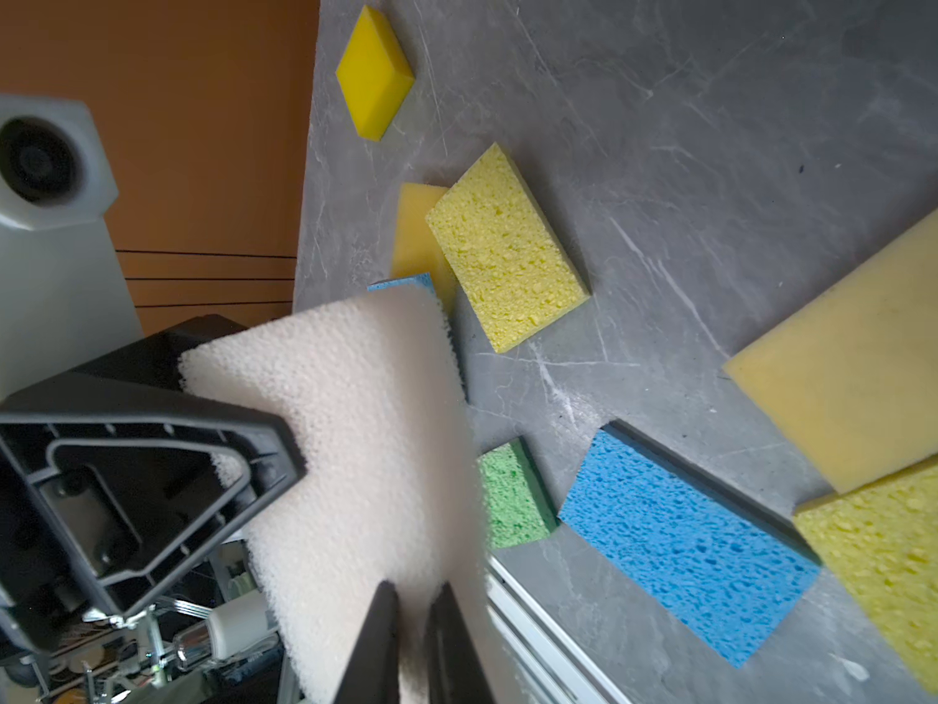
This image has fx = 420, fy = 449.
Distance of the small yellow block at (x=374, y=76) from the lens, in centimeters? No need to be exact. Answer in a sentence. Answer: In camera coordinates, the small yellow block at (x=374, y=76) has a depth of 40 centimeters.
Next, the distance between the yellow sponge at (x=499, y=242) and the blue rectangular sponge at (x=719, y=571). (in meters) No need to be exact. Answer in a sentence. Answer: Measured point to point, the yellow sponge at (x=499, y=242) and the blue rectangular sponge at (x=719, y=571) are 0.23 meters apart.
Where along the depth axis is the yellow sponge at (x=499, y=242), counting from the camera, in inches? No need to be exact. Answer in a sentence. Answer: The camera is separated from the yellow sponge at (x=499, y=242) by 12 inches.
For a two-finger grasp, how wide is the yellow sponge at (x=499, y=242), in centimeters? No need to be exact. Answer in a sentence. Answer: From the image, the width of the yellow sponge at (x=499, y=242) is estimated at 8 centimeters.
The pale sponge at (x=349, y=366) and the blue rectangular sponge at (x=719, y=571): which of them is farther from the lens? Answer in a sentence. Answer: In this photo, of the pale sponge at (x=349, y=366) and the blue rectangular sponge at (x=719, y=571), the more distant one is the blue rectangular sponge.
